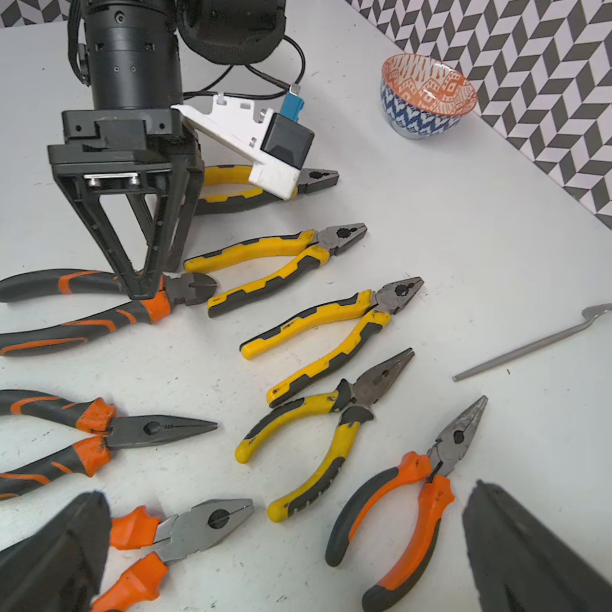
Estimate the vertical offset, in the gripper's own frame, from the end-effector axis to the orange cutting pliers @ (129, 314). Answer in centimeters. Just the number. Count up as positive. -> -6.5
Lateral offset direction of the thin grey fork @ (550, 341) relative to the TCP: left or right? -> right
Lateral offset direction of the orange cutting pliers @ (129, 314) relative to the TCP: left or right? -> left
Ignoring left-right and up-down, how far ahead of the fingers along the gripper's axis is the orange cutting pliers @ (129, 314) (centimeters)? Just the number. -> 18.9
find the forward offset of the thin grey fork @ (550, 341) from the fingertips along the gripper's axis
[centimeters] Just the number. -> 23.9
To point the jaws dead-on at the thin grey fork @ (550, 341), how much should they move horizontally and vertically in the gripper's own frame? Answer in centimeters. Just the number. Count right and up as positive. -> 26.2, -12.0
